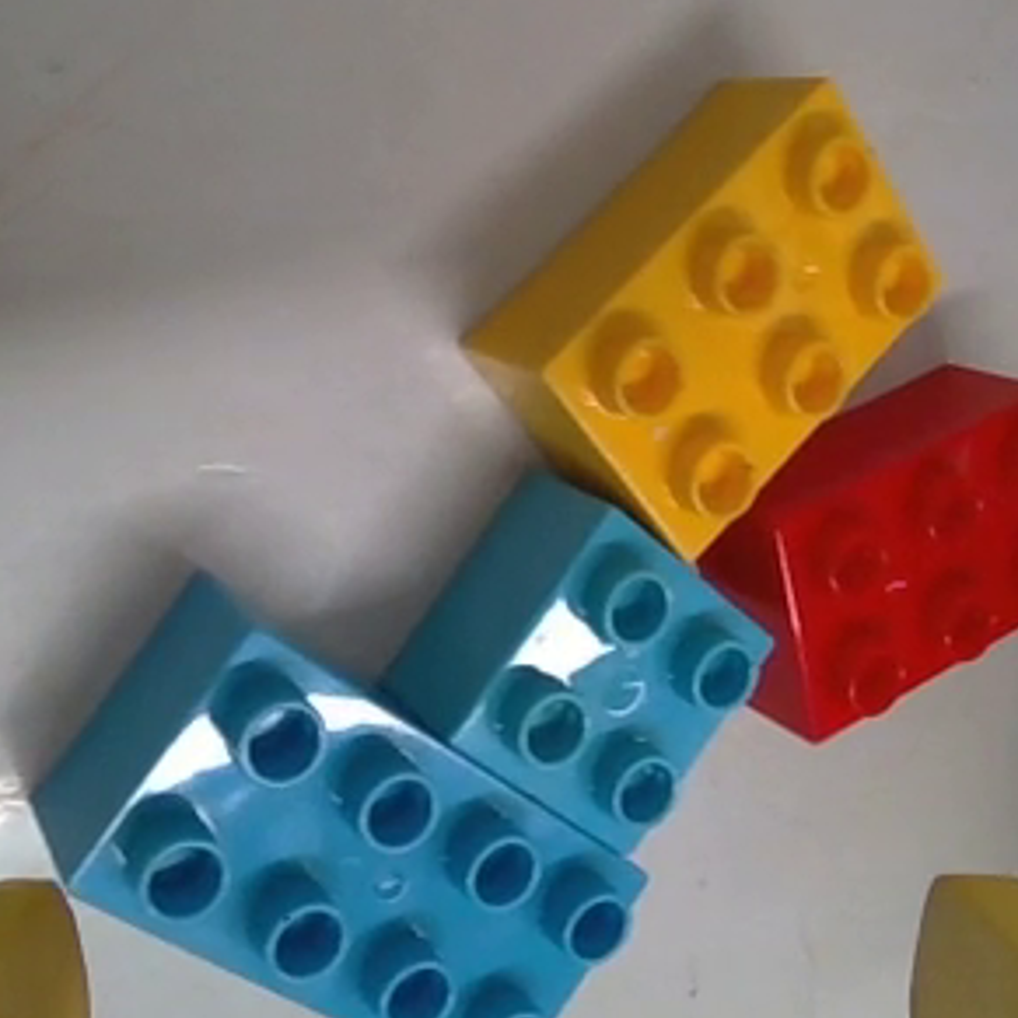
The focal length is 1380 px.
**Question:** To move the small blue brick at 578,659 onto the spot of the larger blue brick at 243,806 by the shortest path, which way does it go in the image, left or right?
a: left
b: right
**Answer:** a

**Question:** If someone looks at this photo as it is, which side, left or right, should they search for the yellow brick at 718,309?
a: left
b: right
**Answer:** b

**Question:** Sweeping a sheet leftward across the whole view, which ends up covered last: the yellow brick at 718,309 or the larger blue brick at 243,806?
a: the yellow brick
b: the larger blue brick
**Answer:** b

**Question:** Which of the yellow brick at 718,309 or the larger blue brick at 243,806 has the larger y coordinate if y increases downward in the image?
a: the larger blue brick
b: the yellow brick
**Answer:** a

